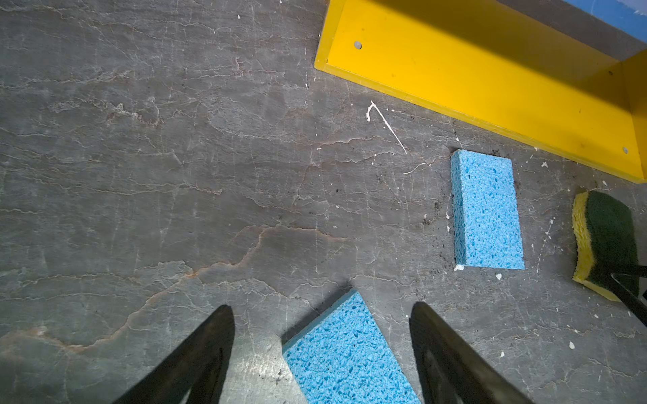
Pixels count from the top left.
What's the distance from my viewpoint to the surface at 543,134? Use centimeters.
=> I'd say 30.0 centimeters.
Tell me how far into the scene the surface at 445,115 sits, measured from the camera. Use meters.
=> Depth: 0.282 meters.
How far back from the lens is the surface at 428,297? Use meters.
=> 0.228 meters.
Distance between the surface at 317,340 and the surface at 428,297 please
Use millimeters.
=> The distance is about 120 millimeters.
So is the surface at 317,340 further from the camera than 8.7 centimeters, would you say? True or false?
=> true
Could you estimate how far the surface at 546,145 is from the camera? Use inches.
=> Its depth is about 11.9 inches.
